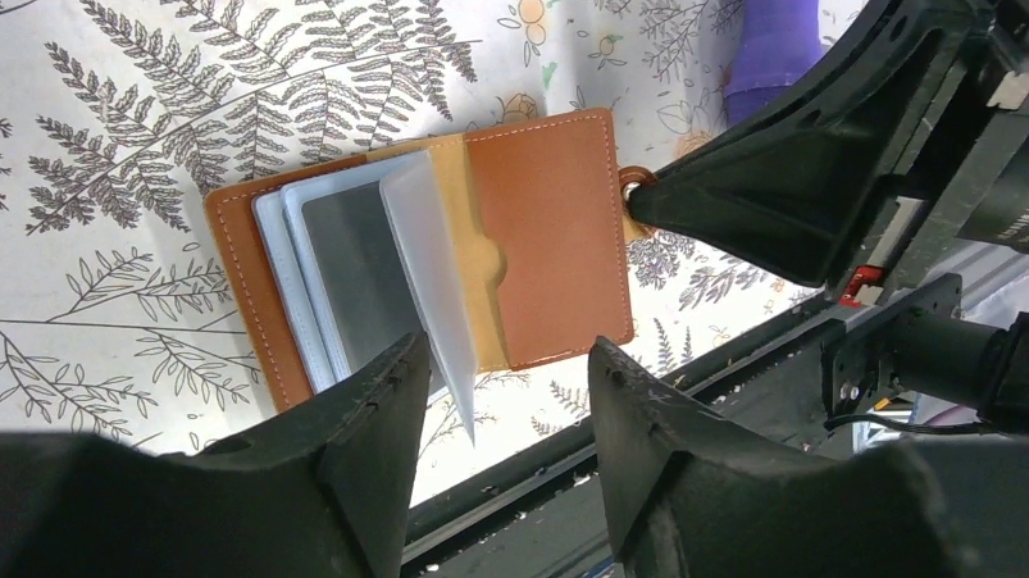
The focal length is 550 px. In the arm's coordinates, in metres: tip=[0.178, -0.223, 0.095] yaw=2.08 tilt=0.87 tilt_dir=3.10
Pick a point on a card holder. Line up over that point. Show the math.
Card holder: pixel (528, 173)
Going straight down, the gripper lands at: (432, 310)
Error right in the image ~ 0.046 m
Error up in the image ~ 0.048 m
Image right, in the arm's axes = (cos(yaw), sin(yaw)) = (cos(2.08), sin(2.08)) = (-0.487, 0.873)
Image up, in the arm's axes = (-sin(yaw), cos(yaw)) = (-0.873, -0.487)
Move = error right * image right + error up * image up = 0.046 * (-0.487, 0.873) + 0.048 * (-0.873, -0.487) = (-0.064, 0.017) m
Goal = tip + move = (0.178, -0.223) + (-0.064, 0.017) = (0.114, -0.206) m
Length of the move = sqrt((-0.064)**2 + 0.017**2) = 0.066 m
Already lined up (within 0.02 m)? 0.066 >= 0.02, so no
